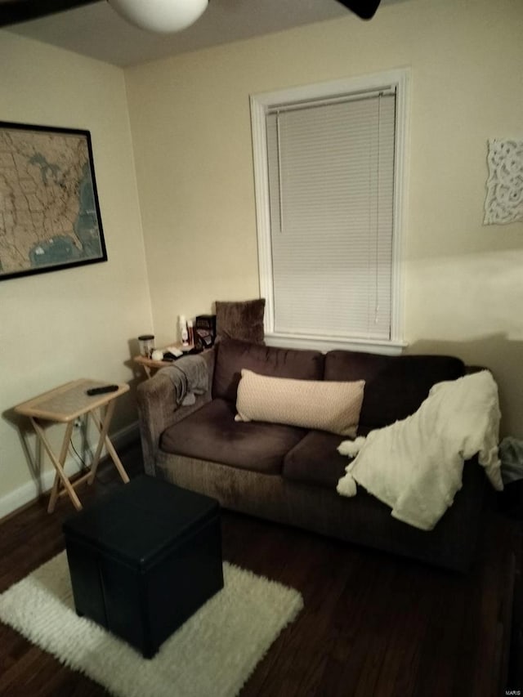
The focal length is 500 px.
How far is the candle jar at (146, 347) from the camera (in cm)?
338.7
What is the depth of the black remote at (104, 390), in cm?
279.3
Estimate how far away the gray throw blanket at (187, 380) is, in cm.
290.0
